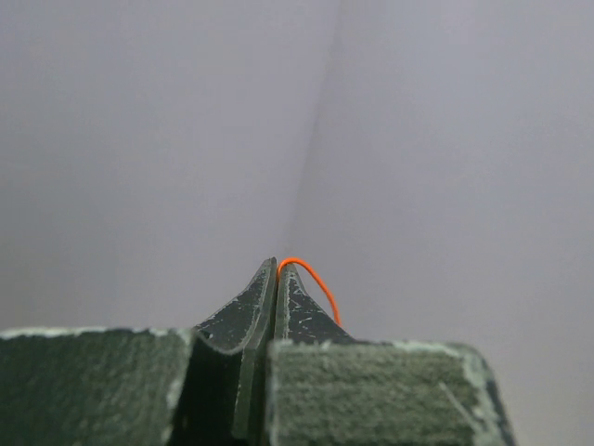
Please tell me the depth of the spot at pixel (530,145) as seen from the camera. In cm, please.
Roughly 45.0 centimeters
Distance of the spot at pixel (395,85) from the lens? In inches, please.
Roughly 18.4 inches
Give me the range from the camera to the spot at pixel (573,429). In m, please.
Roughly 0.629 meters
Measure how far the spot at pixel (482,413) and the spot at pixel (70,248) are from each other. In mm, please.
Roughly 341 millimeters
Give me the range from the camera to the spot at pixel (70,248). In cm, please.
Roughly 30.2 centimeters
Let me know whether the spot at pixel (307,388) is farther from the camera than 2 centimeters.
Yes
